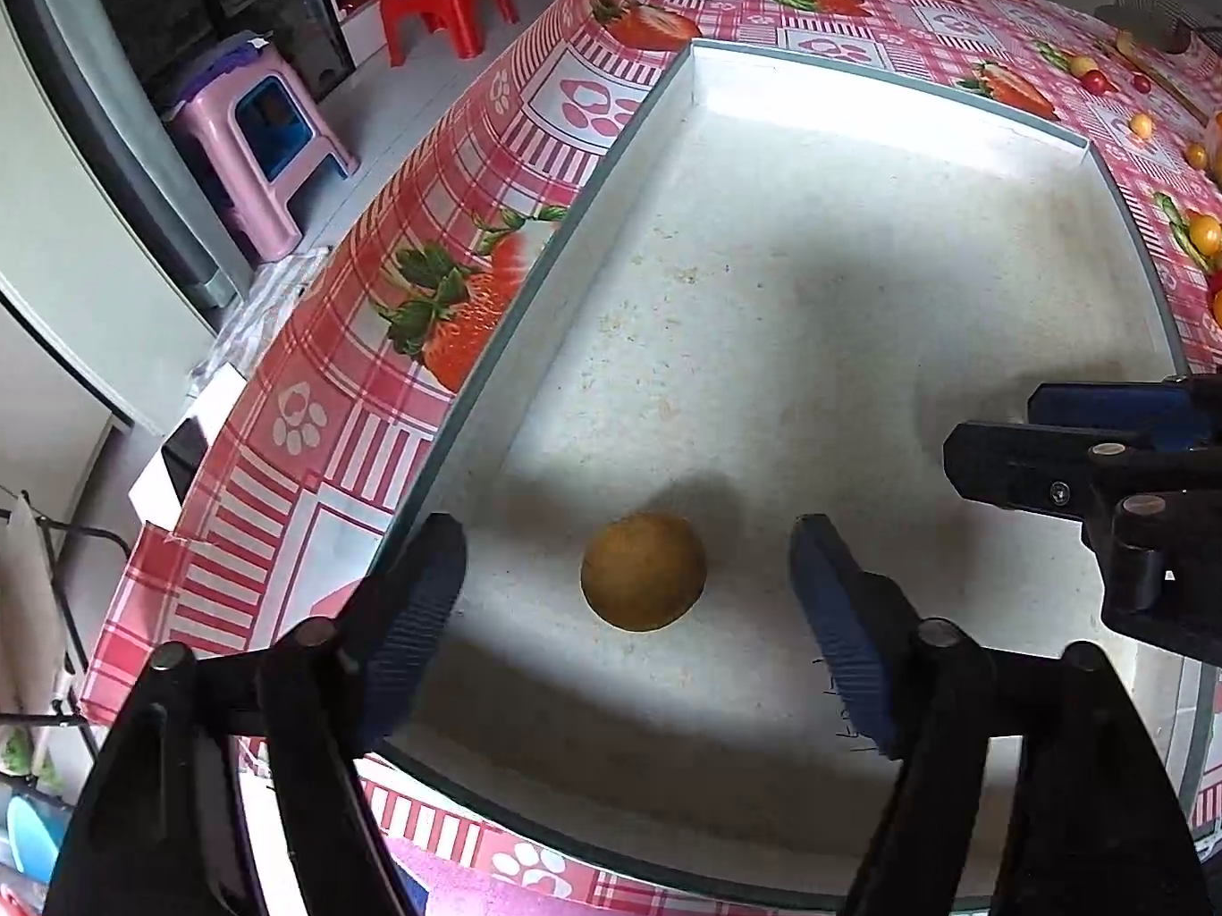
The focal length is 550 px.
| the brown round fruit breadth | 2.6 cm |
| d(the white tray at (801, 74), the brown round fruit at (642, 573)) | 22.7 cm |
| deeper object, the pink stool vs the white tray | the pink stool |
